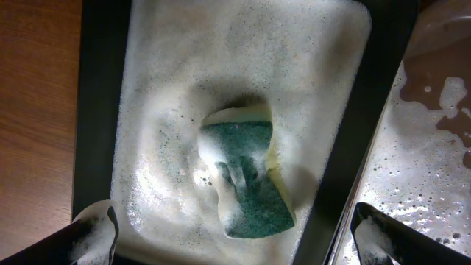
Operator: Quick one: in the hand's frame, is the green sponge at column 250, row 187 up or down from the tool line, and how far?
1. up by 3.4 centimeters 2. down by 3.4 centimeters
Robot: 2. down by 3.4 centimeters
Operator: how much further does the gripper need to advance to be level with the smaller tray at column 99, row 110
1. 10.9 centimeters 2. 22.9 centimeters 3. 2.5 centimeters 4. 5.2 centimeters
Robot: 1. 10.9 centimeters
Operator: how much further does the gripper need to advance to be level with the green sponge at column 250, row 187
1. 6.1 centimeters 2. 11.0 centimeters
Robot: 1. 6.1 centimeters
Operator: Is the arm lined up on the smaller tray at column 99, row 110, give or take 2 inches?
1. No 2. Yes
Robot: 1. No
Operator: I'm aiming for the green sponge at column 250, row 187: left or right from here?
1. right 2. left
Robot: 1. right
